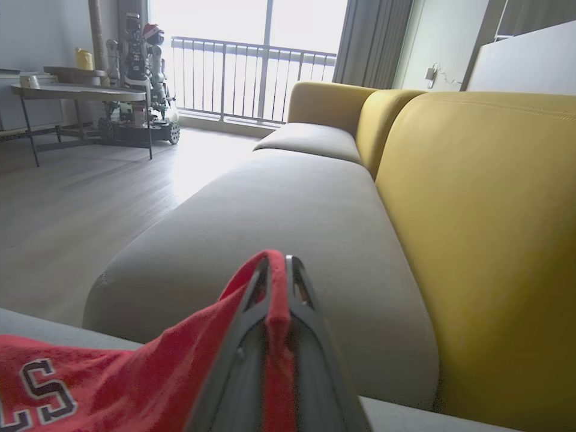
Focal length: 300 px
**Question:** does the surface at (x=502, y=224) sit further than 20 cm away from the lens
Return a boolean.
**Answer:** true

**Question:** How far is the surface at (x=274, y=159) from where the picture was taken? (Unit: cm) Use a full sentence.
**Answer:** From the viewpoint of this photo, the surface at (x=274, y=159) is 115.8 cm away.

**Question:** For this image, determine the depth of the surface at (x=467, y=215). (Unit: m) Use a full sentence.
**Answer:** The surface at (x=467, y=215) sits 0.483 m from the camera.

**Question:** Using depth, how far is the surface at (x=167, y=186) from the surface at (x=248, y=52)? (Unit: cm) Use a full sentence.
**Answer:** In the real scene, the surface at (x=167, y=186) and the surface at (x=248, y=52) are separated by 205.6 cm, point to point.

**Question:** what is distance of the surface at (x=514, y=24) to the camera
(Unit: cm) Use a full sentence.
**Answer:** The surface at (x=514, y=24) has a depth from the camera of 114.8 cm.

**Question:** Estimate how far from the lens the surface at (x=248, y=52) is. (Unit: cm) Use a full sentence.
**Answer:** The surface at (x=248, y=52) appears at a camera distance of 304.3 cm.

